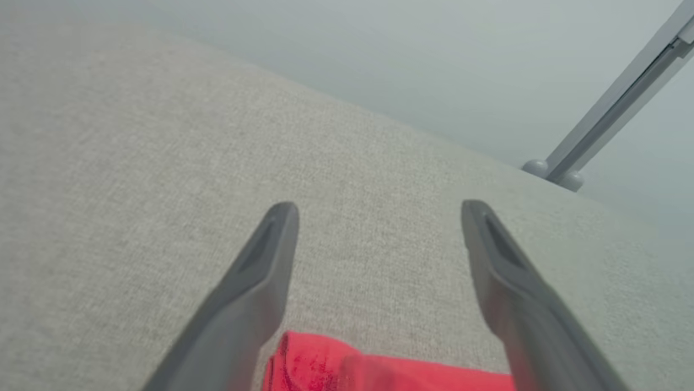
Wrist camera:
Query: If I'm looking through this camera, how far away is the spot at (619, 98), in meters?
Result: 0.579 m.
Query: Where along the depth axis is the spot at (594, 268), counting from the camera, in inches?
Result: 10.9 in.
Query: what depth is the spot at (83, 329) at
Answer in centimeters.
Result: 15.4 cm.
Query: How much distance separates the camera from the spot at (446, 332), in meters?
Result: 0.199 m.
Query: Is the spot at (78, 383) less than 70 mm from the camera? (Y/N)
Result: N.
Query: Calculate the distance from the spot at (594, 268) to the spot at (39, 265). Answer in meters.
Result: 0.315 m.
